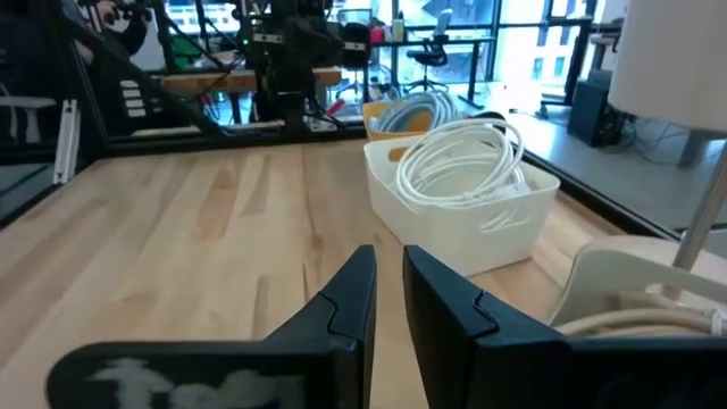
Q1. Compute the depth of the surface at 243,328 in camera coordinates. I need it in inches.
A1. 11.7 inches.

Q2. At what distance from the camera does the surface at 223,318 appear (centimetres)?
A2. 30.9 centimetres.

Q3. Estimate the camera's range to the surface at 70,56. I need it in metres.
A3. 0.596 metres.

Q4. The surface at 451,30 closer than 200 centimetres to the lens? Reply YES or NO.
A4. NO.

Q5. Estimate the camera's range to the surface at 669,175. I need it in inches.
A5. 106.1 inches.

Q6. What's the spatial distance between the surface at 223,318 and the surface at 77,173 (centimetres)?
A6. 49.7 centimetres.

